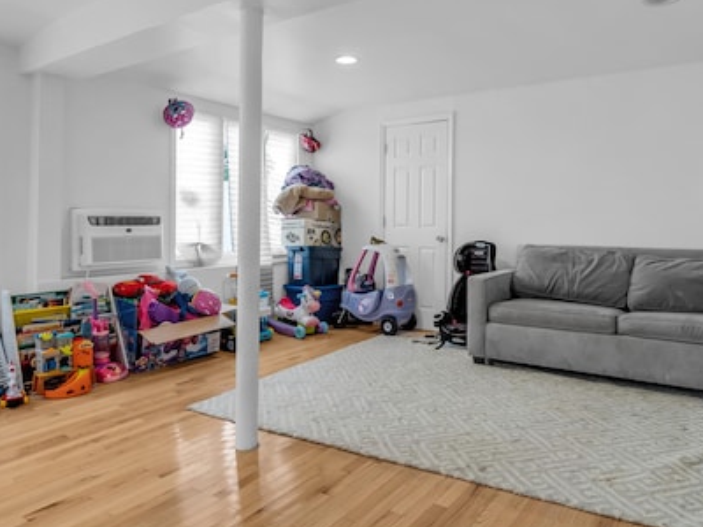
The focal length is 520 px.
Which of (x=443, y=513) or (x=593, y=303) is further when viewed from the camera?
(x=593, y=303)

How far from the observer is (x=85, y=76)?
4.03 metres

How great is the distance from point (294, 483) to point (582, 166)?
365cm

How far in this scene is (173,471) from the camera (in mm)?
2494

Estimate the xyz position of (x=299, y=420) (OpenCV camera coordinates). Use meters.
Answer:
(-0.28, 0.88, 3.03)

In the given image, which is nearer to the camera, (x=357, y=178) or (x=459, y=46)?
(x=459, y=46)

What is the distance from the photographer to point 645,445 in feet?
8.48

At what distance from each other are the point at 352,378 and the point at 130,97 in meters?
3.07

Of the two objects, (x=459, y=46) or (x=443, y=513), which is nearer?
(x=443, y=513)

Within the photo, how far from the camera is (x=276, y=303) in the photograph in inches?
229

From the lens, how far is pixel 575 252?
4.34m

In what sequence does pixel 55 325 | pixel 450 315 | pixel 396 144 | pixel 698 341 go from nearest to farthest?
1. pixel 698 341
2. pixel 55 325
3. pixel 450 315
4. pixel 396 144

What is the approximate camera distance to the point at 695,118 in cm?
393

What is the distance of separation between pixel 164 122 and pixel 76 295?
1734 millimetres

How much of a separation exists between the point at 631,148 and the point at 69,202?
4.66 meters

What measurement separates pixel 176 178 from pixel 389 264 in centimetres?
221

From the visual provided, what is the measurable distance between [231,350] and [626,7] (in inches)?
158

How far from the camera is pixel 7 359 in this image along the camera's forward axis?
3.68 metres

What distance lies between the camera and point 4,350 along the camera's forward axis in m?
3.76

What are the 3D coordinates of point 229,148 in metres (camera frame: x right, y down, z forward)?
(-1.26, -1.21, 5.43)

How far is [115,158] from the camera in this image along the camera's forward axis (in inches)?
177

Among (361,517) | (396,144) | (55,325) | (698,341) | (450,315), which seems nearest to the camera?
(361,517)

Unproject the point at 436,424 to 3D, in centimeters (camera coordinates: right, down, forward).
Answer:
(49, 89, 293)
